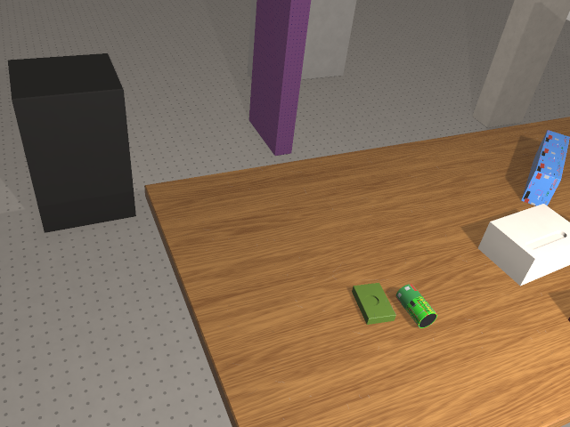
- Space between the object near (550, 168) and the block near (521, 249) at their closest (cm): 8.7
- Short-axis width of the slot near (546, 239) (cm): 1.8
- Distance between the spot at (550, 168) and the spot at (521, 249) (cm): 27.5
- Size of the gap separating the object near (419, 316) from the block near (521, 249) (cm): 19.0
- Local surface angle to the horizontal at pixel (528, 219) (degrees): 0
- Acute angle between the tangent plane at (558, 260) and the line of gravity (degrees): 0
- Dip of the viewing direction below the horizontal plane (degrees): 39
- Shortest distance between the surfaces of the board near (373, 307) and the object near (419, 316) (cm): 1.5
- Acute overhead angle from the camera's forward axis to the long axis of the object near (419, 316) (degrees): 29
